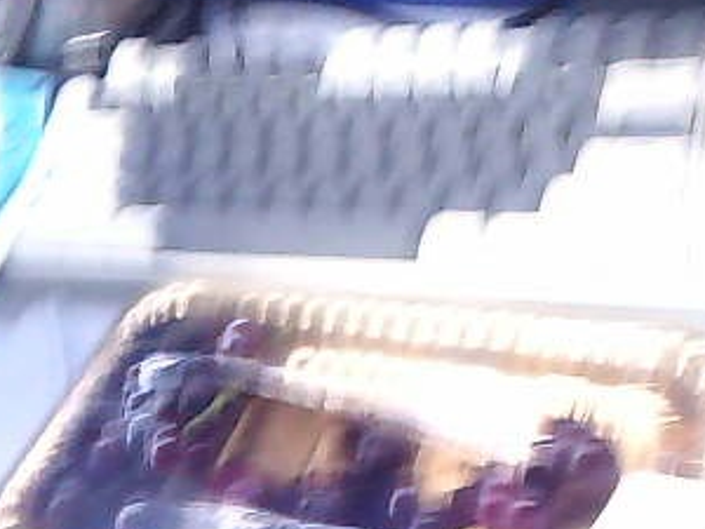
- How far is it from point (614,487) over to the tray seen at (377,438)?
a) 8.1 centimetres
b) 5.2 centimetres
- a
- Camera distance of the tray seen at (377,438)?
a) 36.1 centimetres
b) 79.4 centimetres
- a
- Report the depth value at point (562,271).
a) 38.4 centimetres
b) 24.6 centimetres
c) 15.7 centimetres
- a
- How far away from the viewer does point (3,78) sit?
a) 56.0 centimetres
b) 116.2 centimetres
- a
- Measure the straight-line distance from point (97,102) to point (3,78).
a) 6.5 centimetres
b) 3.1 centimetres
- a
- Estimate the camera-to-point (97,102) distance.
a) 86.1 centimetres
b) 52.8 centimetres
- b
